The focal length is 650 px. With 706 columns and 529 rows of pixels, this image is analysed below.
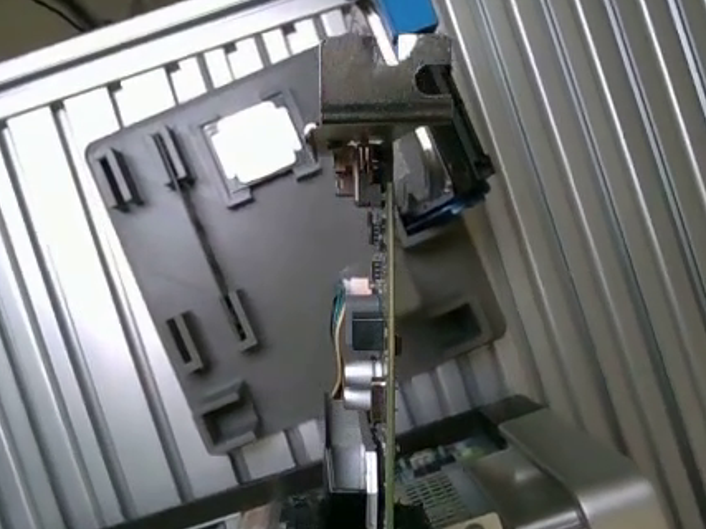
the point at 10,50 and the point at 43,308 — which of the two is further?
the point at 10,50

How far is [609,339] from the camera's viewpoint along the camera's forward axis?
1.425 feet

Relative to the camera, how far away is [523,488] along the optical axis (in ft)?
1.00

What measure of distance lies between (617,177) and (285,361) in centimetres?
24.7

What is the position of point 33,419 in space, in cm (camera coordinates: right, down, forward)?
(-20.9, 10.1, 40.8)

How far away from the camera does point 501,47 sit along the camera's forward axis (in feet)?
1.43

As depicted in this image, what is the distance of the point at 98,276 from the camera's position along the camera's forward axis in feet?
1.35

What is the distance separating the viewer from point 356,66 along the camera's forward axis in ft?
0.39

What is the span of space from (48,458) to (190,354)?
0.13 m

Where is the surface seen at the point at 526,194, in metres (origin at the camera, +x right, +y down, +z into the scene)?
(0.112, -0.045, 0.433)

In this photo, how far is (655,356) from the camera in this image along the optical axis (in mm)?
436

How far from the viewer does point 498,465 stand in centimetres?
35.2

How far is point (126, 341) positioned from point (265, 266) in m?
0.10

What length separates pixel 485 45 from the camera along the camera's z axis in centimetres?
43.8

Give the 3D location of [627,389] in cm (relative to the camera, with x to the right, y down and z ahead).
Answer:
(17.8, 8.2, 43.4)

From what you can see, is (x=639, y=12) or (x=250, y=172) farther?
(x=639, y=12)

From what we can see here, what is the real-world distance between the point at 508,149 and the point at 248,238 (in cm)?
17.8

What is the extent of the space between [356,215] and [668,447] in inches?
10.01

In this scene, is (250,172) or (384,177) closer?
(384,177)

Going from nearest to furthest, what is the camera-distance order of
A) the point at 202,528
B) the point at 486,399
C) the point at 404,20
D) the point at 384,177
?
1. the point at 384,177
2. the point at 404,20
3. the point at 202,528
4. the point at 486,399

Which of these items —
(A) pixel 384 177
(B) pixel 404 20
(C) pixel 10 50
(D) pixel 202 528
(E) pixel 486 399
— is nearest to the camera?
(A) pixel 384 177

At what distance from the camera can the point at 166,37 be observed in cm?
42.2
